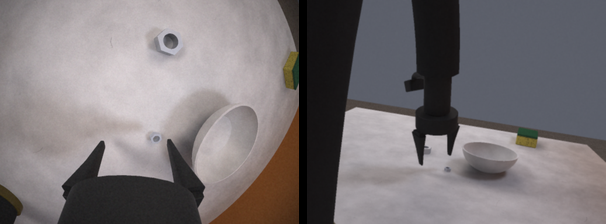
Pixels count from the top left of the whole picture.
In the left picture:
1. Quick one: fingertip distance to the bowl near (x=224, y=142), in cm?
The distance separating the bowl near (x=224, y=142) from the fingertips is 15.5 cm.
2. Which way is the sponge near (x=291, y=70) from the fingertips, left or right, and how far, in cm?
Laterally, the sponge near (x=291, y=70) lies away from the gripper tips by 34.0 cm to the right.
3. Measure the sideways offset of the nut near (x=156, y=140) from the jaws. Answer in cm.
The left-right offset of the nut near (x=156, y=140) with respect to the end effector is 2.5 cm to the right.
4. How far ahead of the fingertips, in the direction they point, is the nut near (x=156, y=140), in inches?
The forward distance from the fingertips along the gripper's axis to the nut near (x=156, y=140) is 1.0 in.
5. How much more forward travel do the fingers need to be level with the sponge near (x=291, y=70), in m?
Along the tool axis, the sponge near (x=291, y=70) sits beyond the tool tip by 0.081 m.
